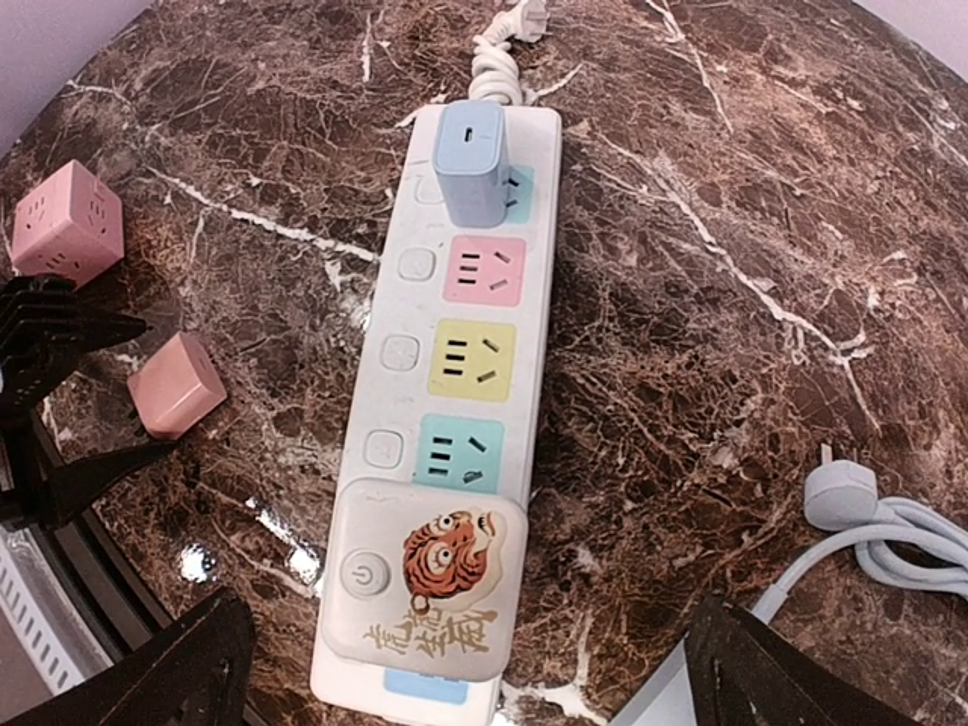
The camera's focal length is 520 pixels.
If the camera image is displayed rotated a half-turn, which side, left or right, would the pink cube socket seen at x=176, y=389 be on relative to the white power strip seen at x=431, y=424?
(1) right (2) left
Answer: (1) right
A caption banner slides in from one edge of the photo. From which edge, bottom or top, must it come to cover the white power strip seen at x=431, y=424 before the plug seen at x=472, y=170?
(1) top (2) bottom
Answer: (2) bottom
Which way in the image would the pink cube socket seen at x=176, y=389 need to slide to cover the plug seen at x=472, y=170, right or left?
(1) right (2) left
Answer: (1) right
